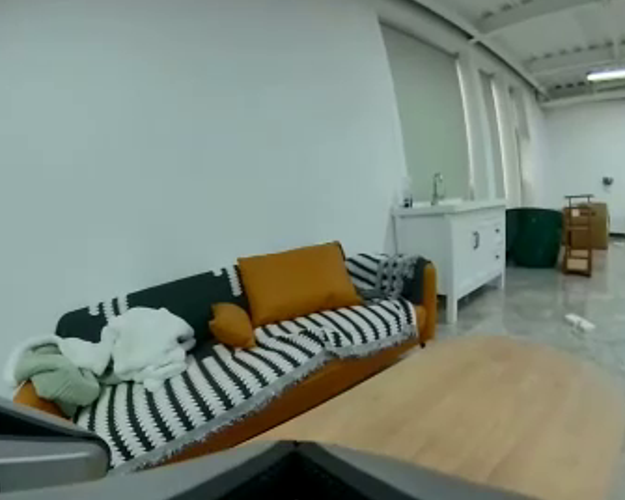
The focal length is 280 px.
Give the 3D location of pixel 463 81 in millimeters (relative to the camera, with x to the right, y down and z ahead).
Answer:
(1739, -2016, 2963)

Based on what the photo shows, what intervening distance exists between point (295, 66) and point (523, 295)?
2.340 metres

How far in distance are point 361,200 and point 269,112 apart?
0.782 metres

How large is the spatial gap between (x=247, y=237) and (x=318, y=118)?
2.804 feet

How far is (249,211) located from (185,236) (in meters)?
0.347

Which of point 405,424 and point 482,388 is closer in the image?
point 405,424

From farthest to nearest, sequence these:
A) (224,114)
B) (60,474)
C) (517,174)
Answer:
(517,174), (224,114), (60,474)

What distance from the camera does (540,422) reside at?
35.6cm

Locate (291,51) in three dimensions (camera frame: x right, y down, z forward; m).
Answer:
(-0.112, -1.205, 1.585)

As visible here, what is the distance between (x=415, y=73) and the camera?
96.78 inches

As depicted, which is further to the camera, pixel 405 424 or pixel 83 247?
pixel 83 247

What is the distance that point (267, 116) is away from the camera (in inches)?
59.32

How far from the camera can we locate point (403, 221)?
1.964m

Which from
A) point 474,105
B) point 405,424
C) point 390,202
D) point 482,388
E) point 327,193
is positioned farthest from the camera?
point 474,105

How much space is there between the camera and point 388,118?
2.033 metres

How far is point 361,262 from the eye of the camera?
154.6cm

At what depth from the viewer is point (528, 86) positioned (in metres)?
3.951

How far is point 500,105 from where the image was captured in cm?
342.6

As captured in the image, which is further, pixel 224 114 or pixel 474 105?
pixel 474 105

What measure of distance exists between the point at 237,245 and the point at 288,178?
0.473 m

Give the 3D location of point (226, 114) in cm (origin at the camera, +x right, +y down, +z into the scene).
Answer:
(-42.6, -70.1, 138.3)

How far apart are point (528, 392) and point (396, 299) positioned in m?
0.844

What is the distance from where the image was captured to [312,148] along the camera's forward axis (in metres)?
1.664
